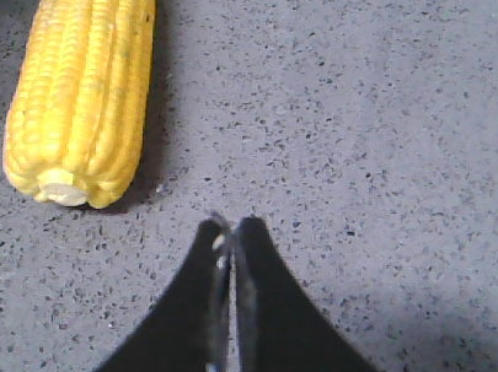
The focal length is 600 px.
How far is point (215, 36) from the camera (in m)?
0.294
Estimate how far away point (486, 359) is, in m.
0.203
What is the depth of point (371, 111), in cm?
26.4
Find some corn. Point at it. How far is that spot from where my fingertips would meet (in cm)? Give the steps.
Where the fingertips would meet: at (234, 262), depth ≈ 11.7 cm
Corn: at (74, 124), depth ≈ 21.1 cm
Ahead = object depth - fingertip depth = 21.1 - 11.7 = 9.4 cm
Right of the fingertips ≈ -5.6 cm
Down from the fingertips ≈ -2.3 cm
Distance = √(ahead² + right² + down²) = √(9.4² + (-5.6)² + (-2.3)²) = 11.2 cm
